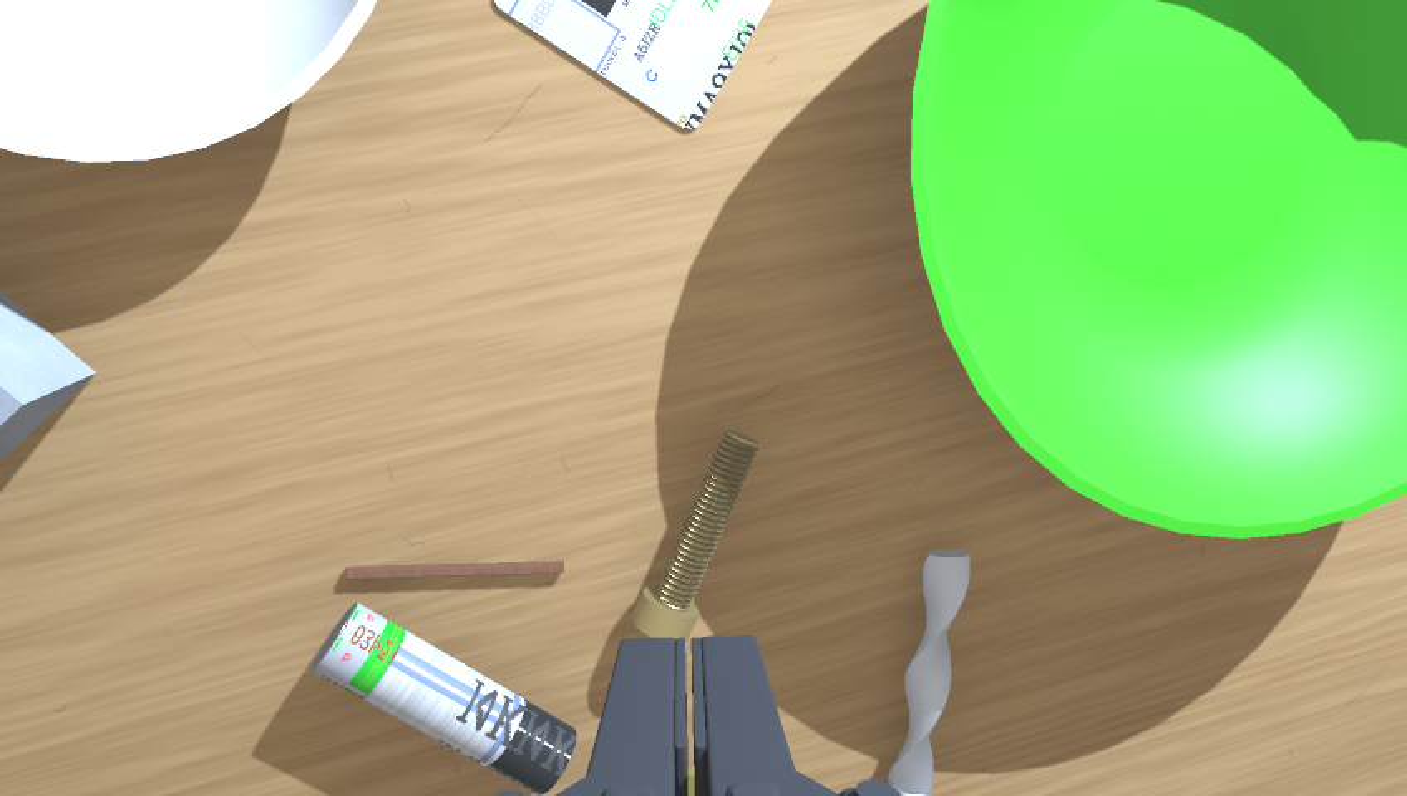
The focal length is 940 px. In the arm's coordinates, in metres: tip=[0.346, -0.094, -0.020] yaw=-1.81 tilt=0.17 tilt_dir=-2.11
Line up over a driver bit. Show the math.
Driver bit: pixel (453, 569)
Where the gripper would land: (637, 531)
Error right in the picture ≈ -0.046 m
Error up in the picture ≈ -0.004 m
Picture right, in the arm's axes = (cos(yaw), sin(yaw)) = (cos(-1.81), sin(-1.81)) = (-0.237, -0.972)
Picture up, in the arm's axes = (-sin(yaw), cos(yaw)) = (0.972, -0.237)
Move = error right × picture right + error up × picture up = -0.046 × (-0.237, -0.972) + (-0.004) × (0.972, -0.237) = (0.007, 0.046) m
Target = tip + move = (0.346, -0.094) + (0.007, 0.046) = (0.353, -0.048) m
Length of the move = √(0.007² + 0.046²) = 0.047 m
Lined up to begin with (within 0.02 m)? 0.047 ≥ 0.02, so no
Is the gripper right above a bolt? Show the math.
Bolt: pixel (696, 543)
Where the gripper would land: (637, 531)
Error right in the picture ≈ 0.013 m
Error up in the picture ≈ 0.000 m
Picture right, in the arm's axes = (cos(yaw), sin(yaw)) = (cos(-1.81), sin(-1.81)) = (-0.237, -0.972)
Picture up, in the arm's axes = (-sin(yaw), cos(yaw)) = (0.972, -0.237)
Move = error right × picture right + error up × picture up = 0.013 × (-0.237, -0.972) + 0.000 × (0.972, -0.237) = (-0.003, -0.013) m
Target = tip + move = (0.346, -0.094) + (-0.003, -0.013) = (0.343, -0.107) m
Length of the move = √((-0.003)² + (-0.013)²) = 0.013 m
Lined up (within 0.02 m)? 0.013 < 0.02, so yes
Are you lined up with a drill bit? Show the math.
Drill bit: pixel (929, 670)
Where the gripper would land: (637, 531)
Error right in the picture ≈ 0.079 m
Error up in the picture ≈ -0.044 m
Picture right, in the arm's axes = (cos(yaw), sin(yaw)) = (cos(-1.81), sin(-1.81)) = (-0.237, -0.972)
Picture up, in the arm's axes = (-sin(yaw), cos(yaw)) = (0.972, -0.237)
Move = error right × picture right + error up × picture up = 0.079 × (-0.237, -0.972) + (-0.044) × (0.972, -0.237) = (-0.061, -0.066) m
Target = tip + move = (0.346, -0.094) + (-0.061, -0.066) = (0.285, -0.160) m
Length of the move = √((-0.061)² + (-0.066)²) = 0.090 m
Lined up (within 0.02 m)? 0.090 ≥ 0.02, so no
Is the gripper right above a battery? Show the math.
Battery: pixel (445, 700)
Where the gripper would land: (637, 531)
Error right in the picture ≈ -0.049 m
Error up in the picture ≈ -0.031 m
Picture right, in the arm's axes = (cos(yaw), sin(yaw)) = (cos(-1.81), sin(-1.81)) = (-0.237, -0.972)
Picture up, in the arm's axes = (-sin(yaw), cos(yaw)) = (0.972, -0.237)
Move = error right × picture right + error up × picture up = -0.049 × (-0.237, -0.972) + (-0.031) × (0.972, -0.237) = (-0.019, 0.055) m
Target = tip + move = (0.346, -0.094) + (-0.019, 0.055) = (0.327, -0.039) m
Length of the move = √((-0.019)² + 0.055²) = 0.058 m
Lined up (within 0.02 m)? 0.058 ≥ 0.02, so no
